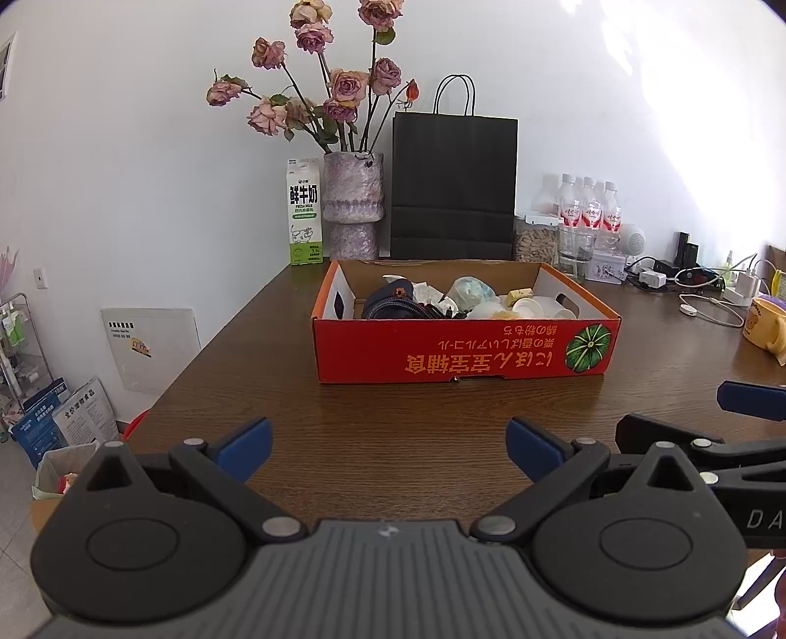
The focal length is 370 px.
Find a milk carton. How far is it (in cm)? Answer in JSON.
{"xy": [304, 211], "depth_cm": 74.3}
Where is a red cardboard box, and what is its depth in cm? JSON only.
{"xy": [461, 351], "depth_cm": 34.6}
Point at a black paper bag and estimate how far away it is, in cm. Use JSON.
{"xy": [454, 187], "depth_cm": 69.7}
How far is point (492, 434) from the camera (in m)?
0.297
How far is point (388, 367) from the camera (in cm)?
35.2
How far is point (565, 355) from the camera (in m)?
0.357
